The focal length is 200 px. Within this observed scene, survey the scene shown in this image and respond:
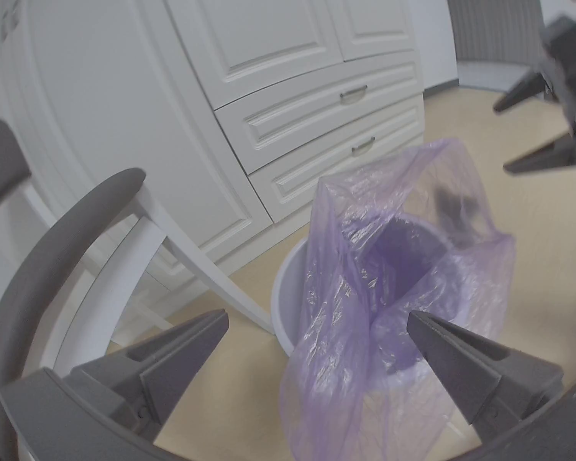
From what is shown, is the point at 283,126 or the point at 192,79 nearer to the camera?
the point at 192,79

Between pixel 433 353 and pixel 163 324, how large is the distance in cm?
69.0

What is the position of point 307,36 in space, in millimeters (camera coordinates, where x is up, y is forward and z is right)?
(504, 377, 34)

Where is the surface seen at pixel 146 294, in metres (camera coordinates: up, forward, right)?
(-0.205, 0.557, -0.452)

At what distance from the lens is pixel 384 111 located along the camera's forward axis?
0.576 m

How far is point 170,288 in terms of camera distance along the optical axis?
1.919ft

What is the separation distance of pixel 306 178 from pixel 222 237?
12.20 inches

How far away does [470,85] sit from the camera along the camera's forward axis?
4.055ft

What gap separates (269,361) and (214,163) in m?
0.484

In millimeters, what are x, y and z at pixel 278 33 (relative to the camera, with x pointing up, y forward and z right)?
(476, 354, -42)

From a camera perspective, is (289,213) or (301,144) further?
(289,213)

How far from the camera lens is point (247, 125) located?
1.478 ft

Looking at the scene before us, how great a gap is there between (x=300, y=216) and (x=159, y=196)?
1.403 ft

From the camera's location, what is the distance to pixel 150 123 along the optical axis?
363 millimetres

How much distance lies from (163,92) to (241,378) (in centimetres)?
65.8

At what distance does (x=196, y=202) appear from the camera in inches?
19.69

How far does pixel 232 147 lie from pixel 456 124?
1.215 meters

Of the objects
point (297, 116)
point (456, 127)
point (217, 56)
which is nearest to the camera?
point (217, 56)

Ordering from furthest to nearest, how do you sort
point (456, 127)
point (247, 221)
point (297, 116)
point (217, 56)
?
point (456, 127) → point (247, 221) → point (297, 116) → point (217, 56)

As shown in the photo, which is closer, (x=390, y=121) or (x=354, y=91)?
(x=354, y=91)

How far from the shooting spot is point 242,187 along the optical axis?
0.531m

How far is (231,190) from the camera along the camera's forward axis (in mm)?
524

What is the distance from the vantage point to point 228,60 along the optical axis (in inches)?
14.01
